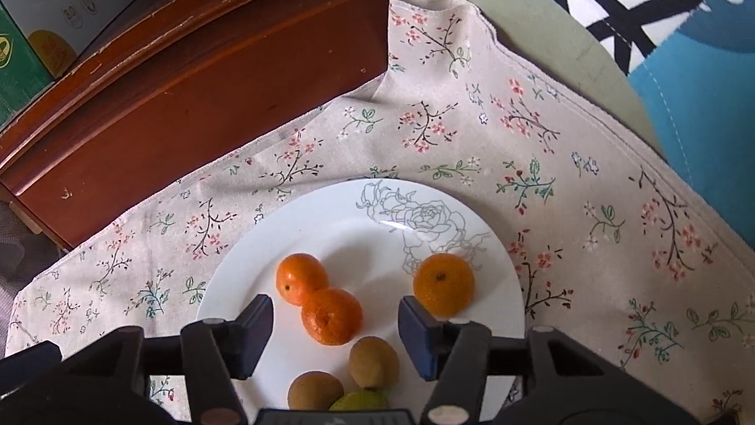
**Question:** Depth of the green fruit at (366,399) from the viewer (millimeters)? No need to be exact. Reply in plain English.
**Answer:** I'd say 169 mm.

**Question:** Could you figure out which of the plate and the floral cloth is farther away? Reply in plain English.
**Answer:** The more distant is the plate.

**Question:** How much is the width of the brown fruit at (374,362) (millimeters)? No need to be exact. Reply in plain English.
**Answer:** Best guess: 26 mm.

**Question:** So how far away from us is the brown fruit at (374,362) in this picture (millimeters)? No need to be exact. Reply in plain English.
**Answer:** Somewhere near 182 mm.

